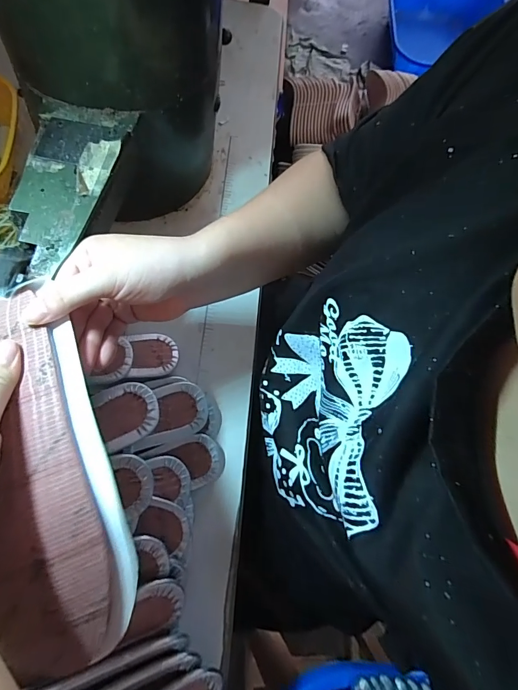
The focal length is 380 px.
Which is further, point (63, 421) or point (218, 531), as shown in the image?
point (218, 531)

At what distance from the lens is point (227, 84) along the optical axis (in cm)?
53.5

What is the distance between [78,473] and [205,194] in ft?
1.30

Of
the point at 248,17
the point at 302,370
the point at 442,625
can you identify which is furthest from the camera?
the point at 248,17

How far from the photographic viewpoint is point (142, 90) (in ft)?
0.90

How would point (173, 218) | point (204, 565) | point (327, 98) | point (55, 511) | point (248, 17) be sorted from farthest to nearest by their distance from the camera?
point (327, 98) > point (248, 17) > point (173, 218) > point (204, 565) > point (55, 511)

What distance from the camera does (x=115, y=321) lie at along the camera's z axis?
0.29 m

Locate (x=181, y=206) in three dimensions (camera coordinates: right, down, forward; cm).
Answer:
(-10.9, -20.1, 49.1)

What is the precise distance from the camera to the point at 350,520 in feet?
0.76

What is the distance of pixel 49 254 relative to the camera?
25.9cm

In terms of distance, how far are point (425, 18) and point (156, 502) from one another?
6.527ft

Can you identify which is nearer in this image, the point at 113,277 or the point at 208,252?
the point at 113,277

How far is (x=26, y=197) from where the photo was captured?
26.0cm

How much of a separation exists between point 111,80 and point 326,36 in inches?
67.85

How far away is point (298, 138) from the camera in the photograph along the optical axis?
925mm

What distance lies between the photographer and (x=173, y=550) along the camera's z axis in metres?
0.39

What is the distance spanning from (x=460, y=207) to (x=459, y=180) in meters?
0.02

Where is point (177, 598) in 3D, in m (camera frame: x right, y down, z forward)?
(-0.075, 0.199, 0.368)

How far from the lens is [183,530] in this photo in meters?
0.40

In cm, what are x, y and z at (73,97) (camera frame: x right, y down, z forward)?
(-16.4, -22.2, 27.6)

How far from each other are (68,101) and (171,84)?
0.10 m

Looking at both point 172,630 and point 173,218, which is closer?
point 172,630

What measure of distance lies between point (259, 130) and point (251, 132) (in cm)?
1.3
